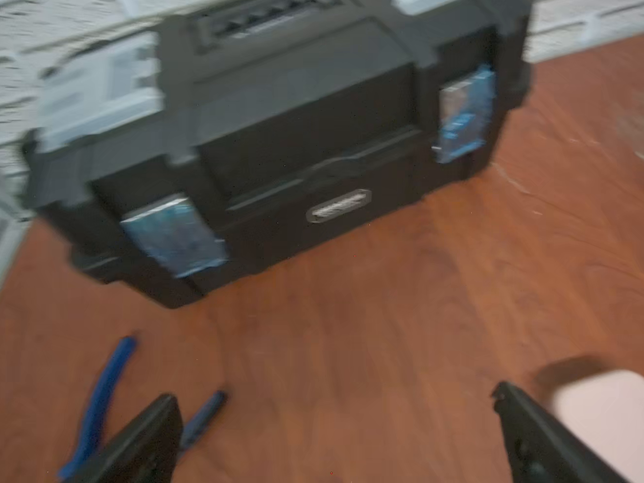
move to the pink case at pixel (633, 436) in tool frame = Right 19.2 centimetres; down 13.7 centimetres; forward 6.8 centimetres.
